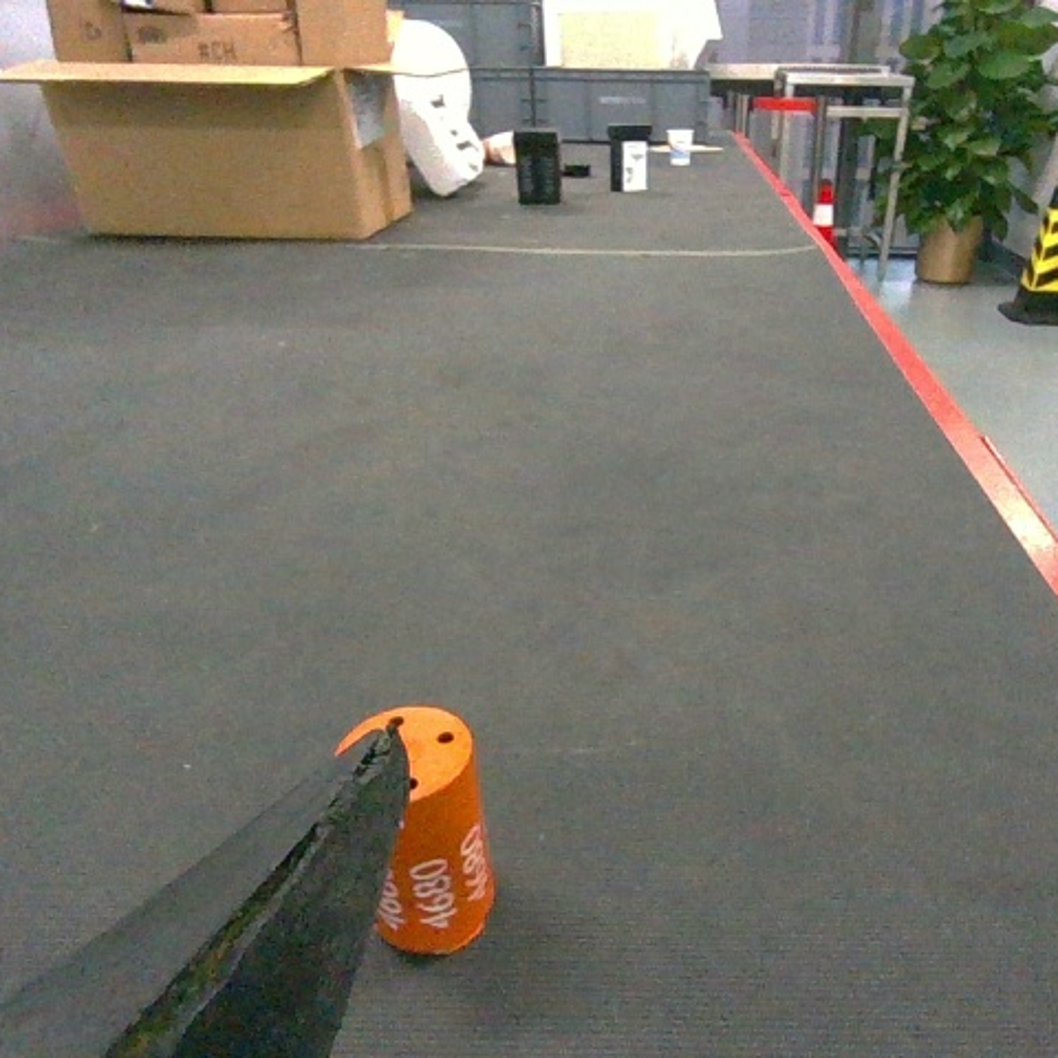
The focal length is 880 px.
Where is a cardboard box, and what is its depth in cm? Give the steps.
Pixel: (164, 38)
Edge pixels: (128, 37), (298, 40)
Span in pixels = √((298 − 128)² + (40 − 37)²) = 170 px
Physical span ≈ 26.2 cm
Depth = focal length × physical span / span in pixels = 880 × 26.2 / 170 = 135.6 cm
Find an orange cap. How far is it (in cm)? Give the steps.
Pixel: (437, 893)
Edge pixels: (397, 708), (450, 951)
Span in pixels = √((450 − 397)² + (951 − 708)²) = 249 px
Physical span ≈ 9.0 cm
Depth = focal length × physical span / span in pixels = 880 × 9.0 / 249 = 31.8 cm
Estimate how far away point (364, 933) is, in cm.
9.1
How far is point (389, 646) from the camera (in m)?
0.470
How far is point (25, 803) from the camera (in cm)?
37.3
